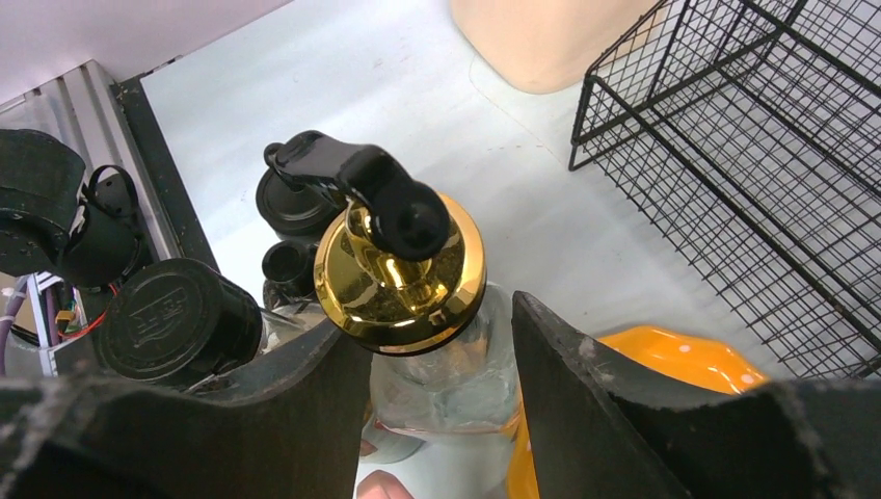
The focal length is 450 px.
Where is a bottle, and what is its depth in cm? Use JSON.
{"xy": [408, 296], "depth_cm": 8.9}
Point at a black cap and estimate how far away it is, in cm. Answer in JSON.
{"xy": [179, 333], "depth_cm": 10.5}
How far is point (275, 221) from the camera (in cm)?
28.5
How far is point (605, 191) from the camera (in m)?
0.39
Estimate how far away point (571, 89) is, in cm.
43.7
